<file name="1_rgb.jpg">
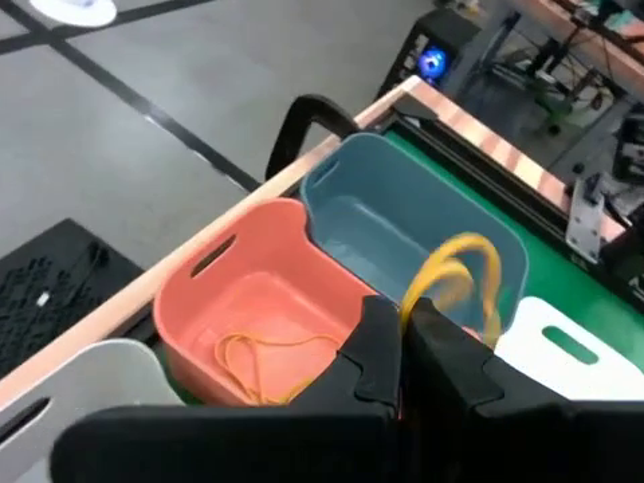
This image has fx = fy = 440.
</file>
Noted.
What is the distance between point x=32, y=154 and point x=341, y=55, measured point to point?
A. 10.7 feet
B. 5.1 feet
B. 5.1 feet
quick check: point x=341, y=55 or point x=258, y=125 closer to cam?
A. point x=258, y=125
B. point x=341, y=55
A. point x=258, y=125
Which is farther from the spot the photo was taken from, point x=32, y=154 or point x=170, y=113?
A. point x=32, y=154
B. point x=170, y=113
B. point x=170, y=113
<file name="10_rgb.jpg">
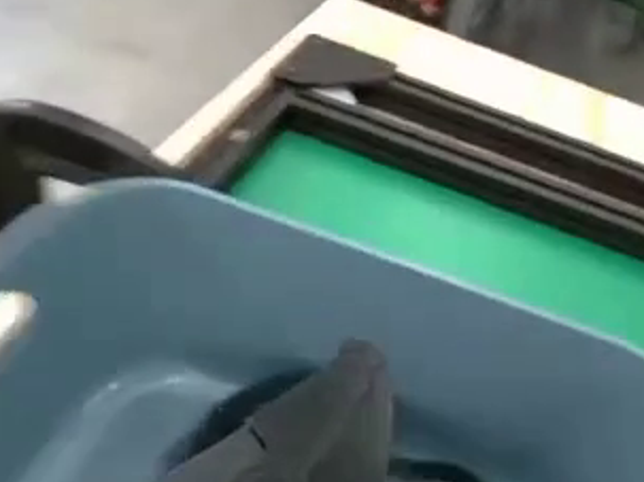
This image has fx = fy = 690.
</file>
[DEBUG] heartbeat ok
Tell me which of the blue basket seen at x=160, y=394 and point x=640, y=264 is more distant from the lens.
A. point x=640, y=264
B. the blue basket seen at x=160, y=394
A. point x=640, y=264
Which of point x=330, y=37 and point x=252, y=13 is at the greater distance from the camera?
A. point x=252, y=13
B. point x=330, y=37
A. point x=252, y=13
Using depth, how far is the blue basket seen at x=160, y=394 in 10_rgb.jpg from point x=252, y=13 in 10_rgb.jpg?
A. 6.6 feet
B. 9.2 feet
A. 6.6 feet
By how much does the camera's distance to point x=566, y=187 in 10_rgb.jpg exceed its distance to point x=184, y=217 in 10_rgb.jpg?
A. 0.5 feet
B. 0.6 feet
A. 0.5 feet
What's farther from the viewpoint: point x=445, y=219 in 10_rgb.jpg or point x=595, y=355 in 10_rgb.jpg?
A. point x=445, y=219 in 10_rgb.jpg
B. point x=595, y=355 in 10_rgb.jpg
A. point x=445, y=219 in 10_rgb.jpg
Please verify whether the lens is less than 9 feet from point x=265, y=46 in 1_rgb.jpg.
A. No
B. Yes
B. Yes
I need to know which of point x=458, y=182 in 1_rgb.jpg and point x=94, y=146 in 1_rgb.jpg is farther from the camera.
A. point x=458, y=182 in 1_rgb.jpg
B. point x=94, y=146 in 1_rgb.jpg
B. point x=94, y=146 in 1_rgb.jpg
